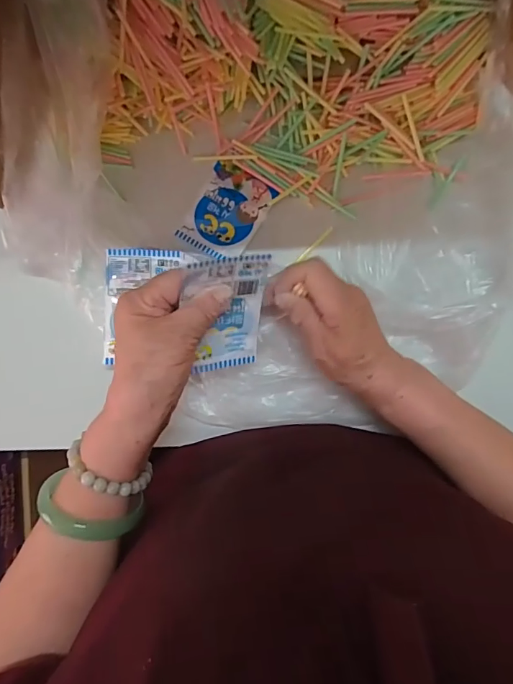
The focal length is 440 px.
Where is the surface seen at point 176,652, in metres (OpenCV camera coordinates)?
(-0.037, 0.139, 0.210)

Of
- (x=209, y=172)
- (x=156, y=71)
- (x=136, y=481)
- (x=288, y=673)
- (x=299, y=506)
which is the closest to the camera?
(x=288, y=673)

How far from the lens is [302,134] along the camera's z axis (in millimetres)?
401

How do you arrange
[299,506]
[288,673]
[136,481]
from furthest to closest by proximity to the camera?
[136,481]
[299,506]
[288,673]

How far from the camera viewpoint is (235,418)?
409 mm

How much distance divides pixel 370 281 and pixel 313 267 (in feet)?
0.295

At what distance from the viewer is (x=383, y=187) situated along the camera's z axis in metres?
0.408

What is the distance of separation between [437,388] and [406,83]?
0.263 meters

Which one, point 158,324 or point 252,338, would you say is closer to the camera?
point 158,324

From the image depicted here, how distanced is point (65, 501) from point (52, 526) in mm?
21

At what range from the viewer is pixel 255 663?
207 mm

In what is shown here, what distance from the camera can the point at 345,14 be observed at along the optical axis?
1.200 ft

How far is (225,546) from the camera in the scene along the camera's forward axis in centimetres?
25.8

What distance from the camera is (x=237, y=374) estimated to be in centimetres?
41.0

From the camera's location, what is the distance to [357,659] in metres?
0.205

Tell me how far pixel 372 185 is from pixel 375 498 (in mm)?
273

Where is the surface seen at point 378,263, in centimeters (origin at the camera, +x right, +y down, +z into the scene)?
(10.9, -7.3, 40.6)

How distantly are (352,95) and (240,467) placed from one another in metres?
0.333

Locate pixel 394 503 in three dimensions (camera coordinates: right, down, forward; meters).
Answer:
(0.080, 0.093, 0.275)

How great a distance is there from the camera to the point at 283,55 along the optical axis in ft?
1.210

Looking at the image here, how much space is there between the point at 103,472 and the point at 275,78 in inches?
14.14

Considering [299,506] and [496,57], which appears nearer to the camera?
[299,506]

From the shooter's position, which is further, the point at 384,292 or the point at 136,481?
the point at 384,292
